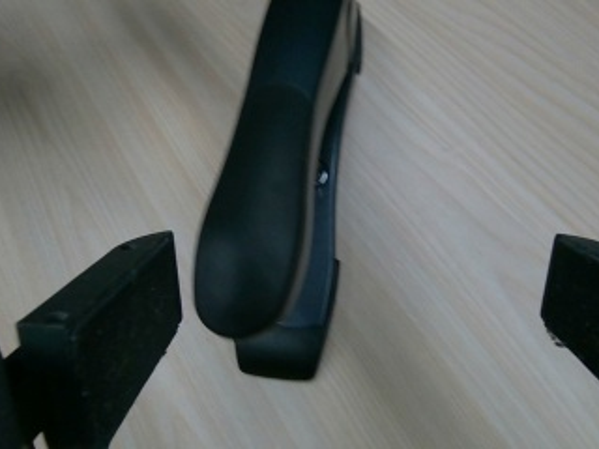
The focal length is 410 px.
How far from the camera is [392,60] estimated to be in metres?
0.269

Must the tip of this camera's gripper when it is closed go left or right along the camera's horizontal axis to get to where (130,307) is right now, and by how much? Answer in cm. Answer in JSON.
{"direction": "left", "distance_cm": 4.6}

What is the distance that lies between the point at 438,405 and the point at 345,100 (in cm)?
17.9

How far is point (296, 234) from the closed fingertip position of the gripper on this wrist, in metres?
0.024

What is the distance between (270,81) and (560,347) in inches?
7.31

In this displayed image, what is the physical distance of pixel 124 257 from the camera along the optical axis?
8.2 cm

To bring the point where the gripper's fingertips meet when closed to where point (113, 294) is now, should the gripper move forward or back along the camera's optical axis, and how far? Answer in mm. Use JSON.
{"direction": "back", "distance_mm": 42}

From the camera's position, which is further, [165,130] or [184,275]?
[165,130]

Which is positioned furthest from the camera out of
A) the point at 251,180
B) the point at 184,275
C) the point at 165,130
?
the point at 165,130

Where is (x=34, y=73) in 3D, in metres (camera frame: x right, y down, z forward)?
(-0.189, -0.108, 0.301)

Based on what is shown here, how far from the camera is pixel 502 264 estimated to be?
0.694ft

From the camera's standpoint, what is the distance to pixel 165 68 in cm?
28.9

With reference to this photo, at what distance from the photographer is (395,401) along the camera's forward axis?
195 millimetres

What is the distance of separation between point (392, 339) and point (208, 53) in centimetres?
22.7

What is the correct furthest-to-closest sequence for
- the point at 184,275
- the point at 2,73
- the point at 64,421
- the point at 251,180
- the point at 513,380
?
the point at 2,73 → the point at 184,275 → the point at 513,380 → the point at 251,180 → the point at 64,421

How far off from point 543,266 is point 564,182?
0.054 m

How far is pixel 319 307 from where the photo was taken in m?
0.201

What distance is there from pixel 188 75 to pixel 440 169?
0.592 feet

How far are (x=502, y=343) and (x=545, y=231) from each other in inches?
2.67

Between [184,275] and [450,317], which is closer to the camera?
[450,317]

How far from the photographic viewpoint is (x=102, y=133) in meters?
0.274

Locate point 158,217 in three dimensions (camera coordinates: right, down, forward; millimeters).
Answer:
(-83, -4, 247)

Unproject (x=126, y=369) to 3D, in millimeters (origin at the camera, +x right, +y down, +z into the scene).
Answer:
(-31, 26, 74)

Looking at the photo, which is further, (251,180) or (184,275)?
(184,275)

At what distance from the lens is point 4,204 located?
26.3 cm

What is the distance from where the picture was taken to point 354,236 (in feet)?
0.747

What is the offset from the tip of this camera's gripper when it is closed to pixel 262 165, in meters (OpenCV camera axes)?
(-0.027, -0.026, 0.025)
